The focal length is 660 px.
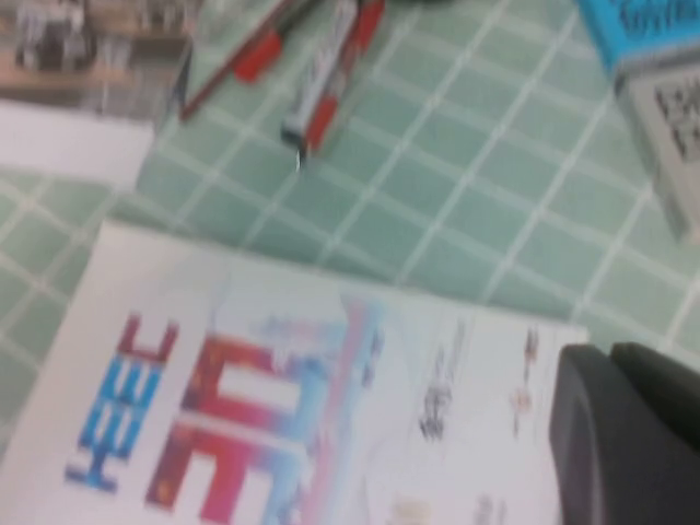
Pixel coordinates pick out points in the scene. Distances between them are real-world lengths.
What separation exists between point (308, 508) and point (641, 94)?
300mm

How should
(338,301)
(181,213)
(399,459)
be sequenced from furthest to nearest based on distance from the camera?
(181,213) → (338,301) → (399,459)

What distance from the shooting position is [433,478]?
0.334m

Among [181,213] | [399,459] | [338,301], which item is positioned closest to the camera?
[399,459]

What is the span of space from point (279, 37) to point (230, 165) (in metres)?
0.100

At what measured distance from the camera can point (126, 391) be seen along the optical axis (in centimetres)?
37.1

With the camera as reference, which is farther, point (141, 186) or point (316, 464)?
point (141, 186)

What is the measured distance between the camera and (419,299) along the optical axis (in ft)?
1.221

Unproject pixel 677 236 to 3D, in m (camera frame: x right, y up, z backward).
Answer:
(0.188, 0.019, -0.374)

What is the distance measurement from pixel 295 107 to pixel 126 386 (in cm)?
19.9

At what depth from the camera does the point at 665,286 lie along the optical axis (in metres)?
0.368

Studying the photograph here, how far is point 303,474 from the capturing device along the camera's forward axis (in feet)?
1.121

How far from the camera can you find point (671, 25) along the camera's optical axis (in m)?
0.403

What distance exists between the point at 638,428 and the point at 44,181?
1.414ft

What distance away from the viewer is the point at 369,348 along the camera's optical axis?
0.363m

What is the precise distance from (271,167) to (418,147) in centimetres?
9.4

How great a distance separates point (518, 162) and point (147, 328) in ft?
0.800

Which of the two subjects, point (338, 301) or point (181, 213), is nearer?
point (338, 301)

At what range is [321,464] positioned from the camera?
0.342 metres

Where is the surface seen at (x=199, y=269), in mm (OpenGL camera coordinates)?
(-84, 0, -394)

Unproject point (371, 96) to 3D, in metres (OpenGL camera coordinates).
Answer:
(0.020, 0.114, -0.437)

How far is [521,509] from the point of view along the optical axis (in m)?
0.326
